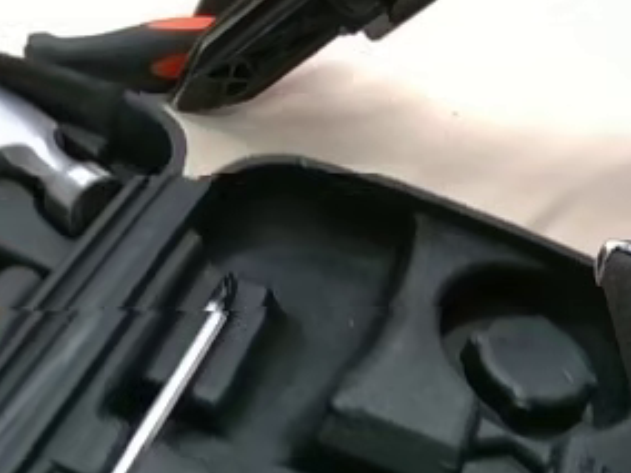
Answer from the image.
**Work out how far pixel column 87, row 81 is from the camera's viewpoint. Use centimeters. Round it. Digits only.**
28

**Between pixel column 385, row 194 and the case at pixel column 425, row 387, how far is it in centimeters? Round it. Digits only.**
7

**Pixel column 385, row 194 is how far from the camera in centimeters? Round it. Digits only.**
27

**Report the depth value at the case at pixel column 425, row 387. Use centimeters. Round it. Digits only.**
23

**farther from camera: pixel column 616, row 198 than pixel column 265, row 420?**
yes

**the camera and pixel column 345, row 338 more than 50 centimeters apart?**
no

